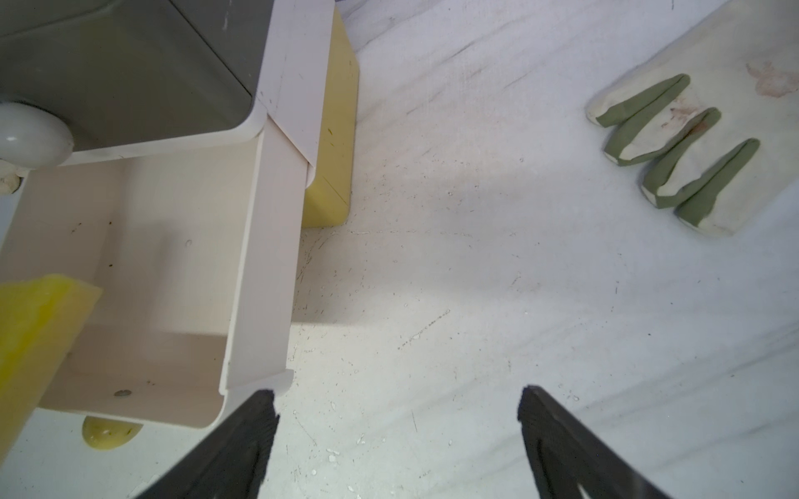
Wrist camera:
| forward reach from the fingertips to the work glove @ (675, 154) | 17.2 centimeters. |
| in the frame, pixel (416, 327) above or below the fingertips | Above. |
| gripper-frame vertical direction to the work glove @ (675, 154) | Up. |
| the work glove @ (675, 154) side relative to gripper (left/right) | Right. |
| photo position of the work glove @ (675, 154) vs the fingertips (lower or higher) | Higher. |
